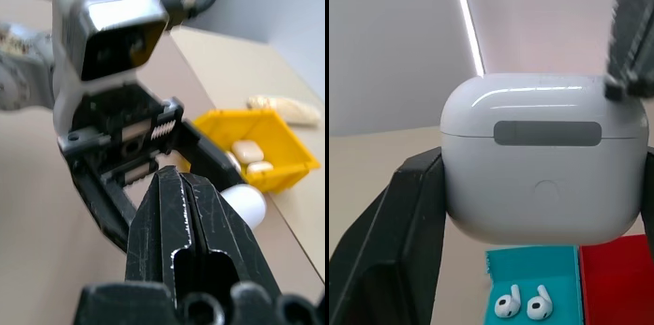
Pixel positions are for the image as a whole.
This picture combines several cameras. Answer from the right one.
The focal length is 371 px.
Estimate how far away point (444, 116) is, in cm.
8.8
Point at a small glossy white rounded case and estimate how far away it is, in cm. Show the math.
Pixel: (543, 156)
Opposite edges: (443, 159), (645, 159)
Size in pixels = 645 − 443 = 202 px
Physical size ≈ 4.8 cm
Depth = focal length × physical size / size in pixels = 371 × 4.8 / 202 = 8.8 cm
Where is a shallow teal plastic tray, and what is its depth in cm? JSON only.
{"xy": [534, 284], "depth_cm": 28.1}
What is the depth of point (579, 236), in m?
0.089
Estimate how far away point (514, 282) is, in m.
0.287
